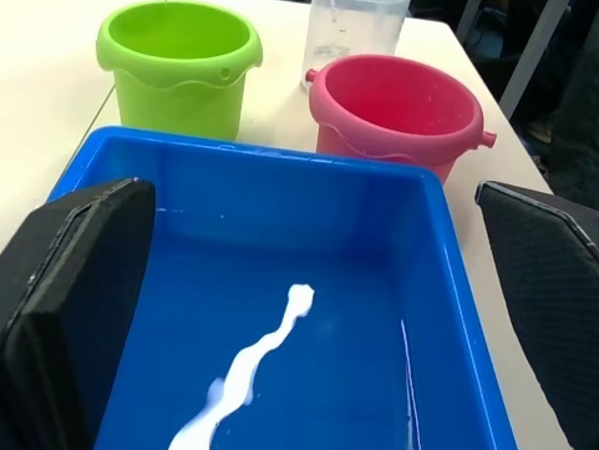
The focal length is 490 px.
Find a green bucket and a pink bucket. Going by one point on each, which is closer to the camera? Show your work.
Green bucket: pixel (174, 99), depth: about 31.2 cm
Pink bucket: pixel (391, 109), depth: about 37.2 cm
Compare the depths: 31.2 < 37.2
Closer: green bucket
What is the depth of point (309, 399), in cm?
21.5
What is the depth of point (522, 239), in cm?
8.3
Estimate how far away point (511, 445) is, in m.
0.15
